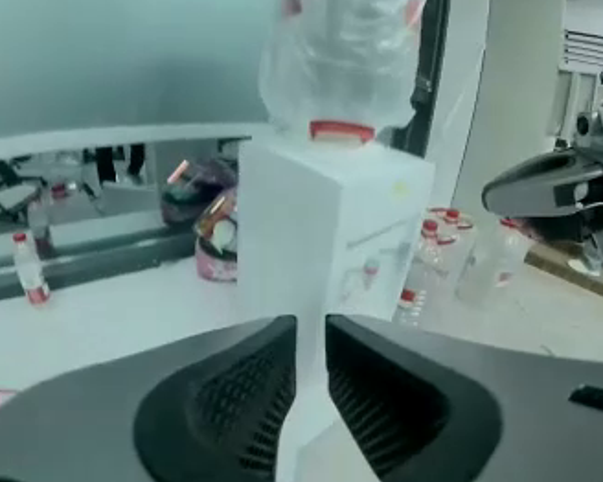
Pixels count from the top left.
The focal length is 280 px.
- depth order the spot at pixel (491, 162) vs the spot at pixel (149, 105) - farther: the spot at pixel (491, 162)
- the spot at pixel (287, 221) depth value: 44.1 centimetres
- the spot at pixel (460, 293) distance to camera: 142.5 centimetres
- depth at the spot at pixel (307, 219): 41.1 centimetres
- distance from the spot at pixel (307, 219) to the spot at pixel (491, 162): 144.4 centimetres
- nearest to cam (the spot at pixel (287, 170)|the spot at pixel (197, 56)): the spot at pixel (287, 170)
- range the spot at pixel (197, 56) to the spot at pixel (460, 293): 163.6 centimetres
